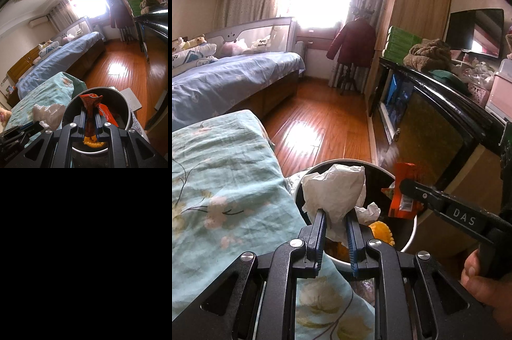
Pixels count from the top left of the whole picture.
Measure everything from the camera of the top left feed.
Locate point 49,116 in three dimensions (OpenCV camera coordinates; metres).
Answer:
(-0.071, 0.063, 0.139)

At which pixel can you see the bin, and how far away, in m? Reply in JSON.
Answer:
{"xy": [128, 109], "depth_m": 0.150}

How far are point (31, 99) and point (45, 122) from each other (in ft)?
1.10

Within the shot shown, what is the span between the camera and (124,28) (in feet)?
4.88

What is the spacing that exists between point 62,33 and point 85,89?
7.024 feet

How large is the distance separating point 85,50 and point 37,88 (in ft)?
3.00

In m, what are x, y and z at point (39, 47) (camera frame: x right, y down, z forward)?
(-1.148, -0.950, 1.638)

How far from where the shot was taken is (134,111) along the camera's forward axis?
35.4 cm

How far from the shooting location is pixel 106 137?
6.1 cm

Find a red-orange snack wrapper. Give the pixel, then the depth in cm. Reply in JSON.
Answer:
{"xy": [90, 103], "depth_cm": 10.7}

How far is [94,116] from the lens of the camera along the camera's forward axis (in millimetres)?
92

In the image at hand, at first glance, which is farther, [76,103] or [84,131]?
[76,103]

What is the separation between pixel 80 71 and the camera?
3.631 feet

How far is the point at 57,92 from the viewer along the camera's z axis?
29.0 centimetres

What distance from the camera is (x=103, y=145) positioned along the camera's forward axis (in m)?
0.13

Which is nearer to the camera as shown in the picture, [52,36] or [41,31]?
[41,31]

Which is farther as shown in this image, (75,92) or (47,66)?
(47,66)

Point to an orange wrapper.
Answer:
(106, 113)

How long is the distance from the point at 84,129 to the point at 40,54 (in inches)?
81.35

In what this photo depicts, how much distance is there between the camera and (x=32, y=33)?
209.8cm
